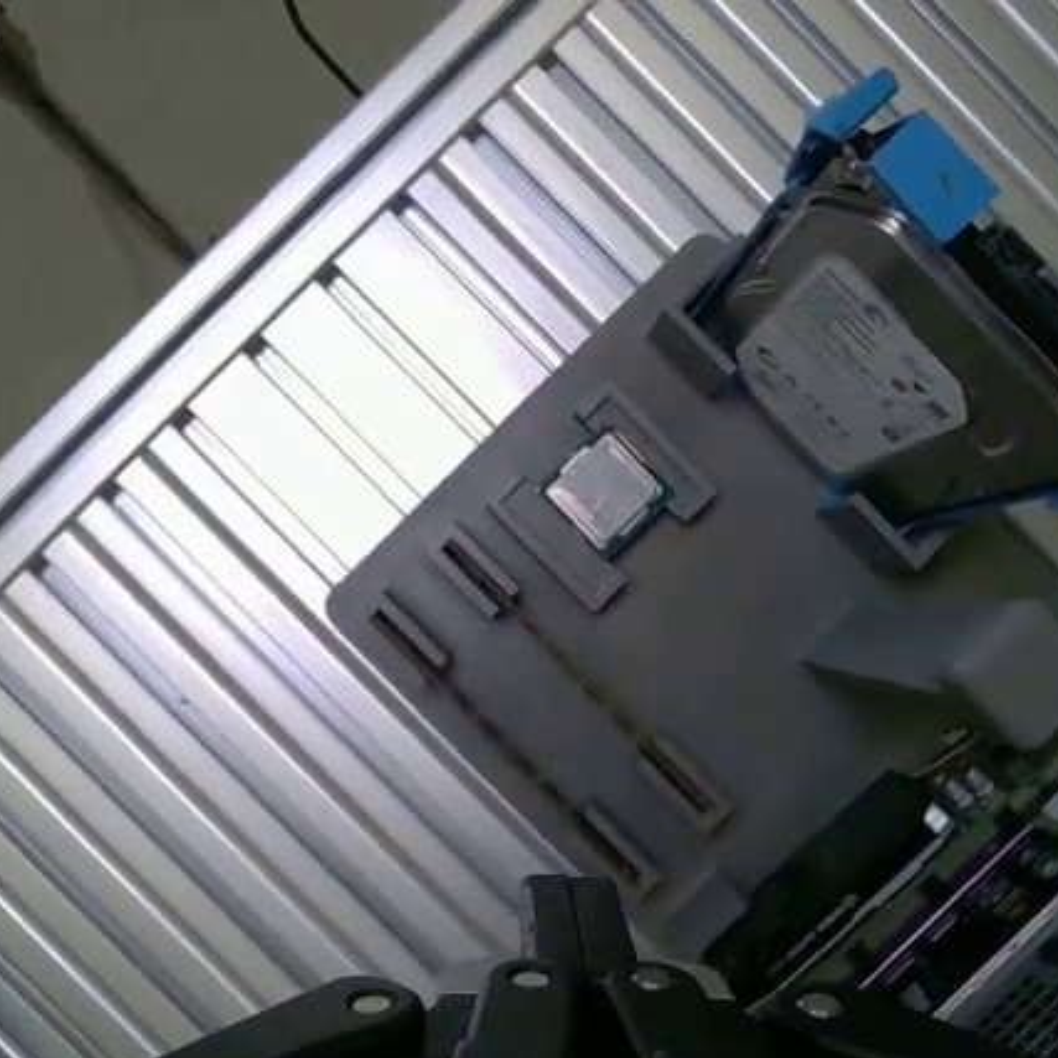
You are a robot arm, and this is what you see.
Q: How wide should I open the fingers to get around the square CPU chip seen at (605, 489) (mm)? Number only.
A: 35
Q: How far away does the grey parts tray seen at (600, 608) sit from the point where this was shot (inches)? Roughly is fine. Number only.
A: 15
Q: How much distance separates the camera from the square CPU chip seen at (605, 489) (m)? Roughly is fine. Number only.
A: 0.36
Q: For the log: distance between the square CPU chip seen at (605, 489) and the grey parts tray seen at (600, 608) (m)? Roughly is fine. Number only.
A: 0.04
